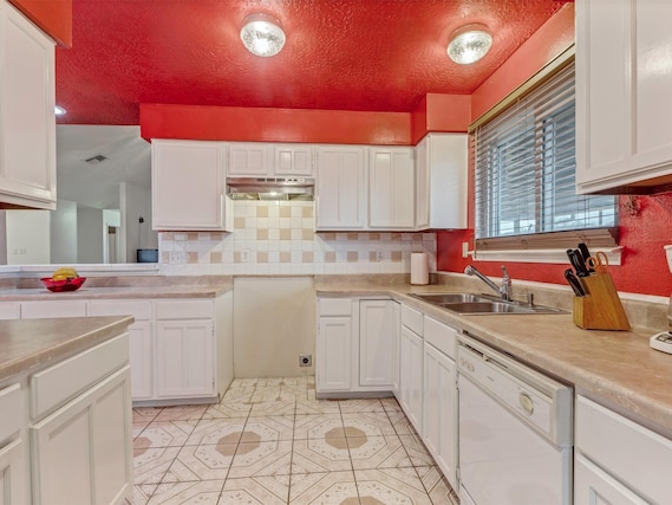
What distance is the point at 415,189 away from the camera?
9.18ft

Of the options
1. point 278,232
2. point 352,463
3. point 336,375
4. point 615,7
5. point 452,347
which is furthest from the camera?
point 278,232

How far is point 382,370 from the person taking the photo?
250cm

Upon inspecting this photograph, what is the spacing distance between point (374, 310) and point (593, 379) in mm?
1769

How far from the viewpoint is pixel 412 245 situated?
3091 mm

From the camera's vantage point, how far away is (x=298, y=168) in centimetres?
270

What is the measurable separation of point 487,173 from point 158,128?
256cm

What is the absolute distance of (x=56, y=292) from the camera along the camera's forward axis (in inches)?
95.5

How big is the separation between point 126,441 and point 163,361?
105cm

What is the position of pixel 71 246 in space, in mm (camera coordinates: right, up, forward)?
(-5826, 127, 6961)

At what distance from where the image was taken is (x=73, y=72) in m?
2.11

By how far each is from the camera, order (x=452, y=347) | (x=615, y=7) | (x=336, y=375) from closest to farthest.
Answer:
1. (x=615, y=7)
2. (x=452, y=347)
3. (x=336, y=375)

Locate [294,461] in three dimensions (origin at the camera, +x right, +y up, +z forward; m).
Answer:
(-0.23, -1.15, 1.77)

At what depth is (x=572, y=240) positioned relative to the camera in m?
1.58

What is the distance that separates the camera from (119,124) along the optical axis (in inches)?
117

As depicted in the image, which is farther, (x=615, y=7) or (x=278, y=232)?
(x=278, y=232)

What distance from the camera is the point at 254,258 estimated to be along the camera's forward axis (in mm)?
2988

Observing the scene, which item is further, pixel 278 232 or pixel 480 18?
pixel 278 232

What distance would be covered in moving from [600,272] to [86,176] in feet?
23.0

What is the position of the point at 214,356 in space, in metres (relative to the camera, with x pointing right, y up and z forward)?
(-0.92, -0.78, 2.40)

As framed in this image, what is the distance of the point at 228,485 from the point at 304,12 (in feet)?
7.90

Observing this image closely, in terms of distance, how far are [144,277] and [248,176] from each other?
1.29m

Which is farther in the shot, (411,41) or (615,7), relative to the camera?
(411,41)
